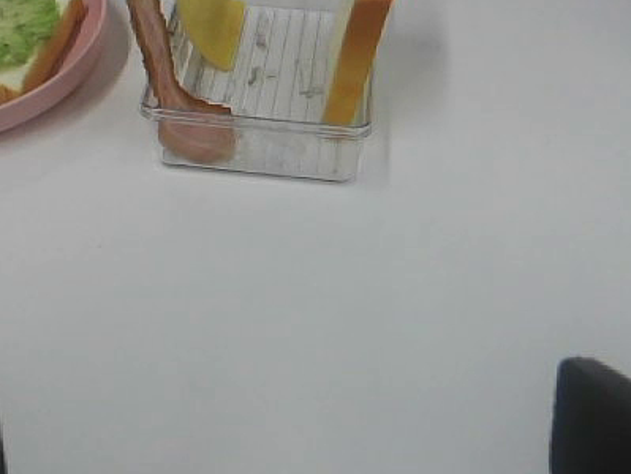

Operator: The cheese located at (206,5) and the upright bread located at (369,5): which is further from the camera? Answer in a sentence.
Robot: Of the two, the cheese located at (206,5) and the upright bread located at (369,5), the farther is the cheese.
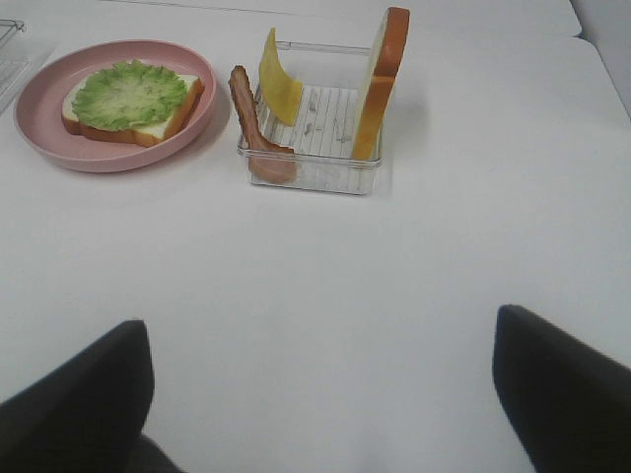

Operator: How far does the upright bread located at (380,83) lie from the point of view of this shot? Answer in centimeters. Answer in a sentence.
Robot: The camera's distance to the upright bread located at (380,83) comes out to 42.6 cm.
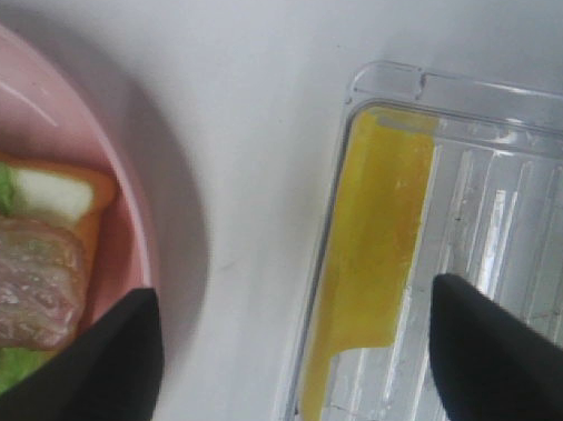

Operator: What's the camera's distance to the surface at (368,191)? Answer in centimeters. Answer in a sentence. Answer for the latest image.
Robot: From the lens, the surface at (368,191) is about 19.8 cm away.
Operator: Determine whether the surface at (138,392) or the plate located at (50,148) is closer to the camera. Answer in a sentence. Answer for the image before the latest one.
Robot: Checking the surface at (138,392) against the plate located at (50,148), the one with less depth is the surface at (138,392).
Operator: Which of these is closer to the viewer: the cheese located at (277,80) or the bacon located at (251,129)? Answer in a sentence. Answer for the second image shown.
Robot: Of the two, the cheese located at (277,80) and the bacon located at (251,129), the one nearest the camera is the bacon.
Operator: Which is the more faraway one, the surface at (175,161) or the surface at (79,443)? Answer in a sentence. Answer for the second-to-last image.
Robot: Between the surface at (175,161) and the surface at (79,443), the object deeper in the scene is the surface at (175,161).
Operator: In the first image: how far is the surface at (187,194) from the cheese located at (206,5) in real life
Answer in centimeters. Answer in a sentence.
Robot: The straight-line distance between the cheese located at (206,5) and the surface at (187,194) is 15.1 cm.
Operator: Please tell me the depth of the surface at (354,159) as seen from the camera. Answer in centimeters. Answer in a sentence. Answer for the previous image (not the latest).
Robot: The surface at (354,159) has a depth from the camera of 44.5 cm.
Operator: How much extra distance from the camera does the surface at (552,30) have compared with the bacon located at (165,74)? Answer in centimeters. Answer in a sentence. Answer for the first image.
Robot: The front-to-back separation from the bacon located at (165,74) back to the surface at (552,30) is 13.5 cm.
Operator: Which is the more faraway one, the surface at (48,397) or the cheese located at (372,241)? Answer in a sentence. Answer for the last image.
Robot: Of the two, the surface at (48,397) and the cheese located at (372,241), the farther is the cheese located at (372,241).
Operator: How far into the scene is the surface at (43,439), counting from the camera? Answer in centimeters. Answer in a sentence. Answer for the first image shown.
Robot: Relative to the camera, the surface at (43,439) sits at a depth of 36.7 cm.
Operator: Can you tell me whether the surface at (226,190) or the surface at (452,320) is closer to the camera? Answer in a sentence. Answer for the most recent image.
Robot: Of the surface at (226,190) and the surface at (452,320), the one in front from the camera's view is the surface at (452,320).
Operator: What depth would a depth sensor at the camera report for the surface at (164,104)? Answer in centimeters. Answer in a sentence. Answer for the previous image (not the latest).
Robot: Measured from the camera, the surface at (164,104) is 51.6 cm away.
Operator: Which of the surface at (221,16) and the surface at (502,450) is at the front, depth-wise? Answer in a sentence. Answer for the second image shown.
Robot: The surface at (221,16) and the surface at (502,450) differ in depth, and the closer of them is the surface at (502,450).
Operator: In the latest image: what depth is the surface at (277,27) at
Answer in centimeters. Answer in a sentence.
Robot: The distance between the lens and the surface at (277,27) is 20.6 cm.
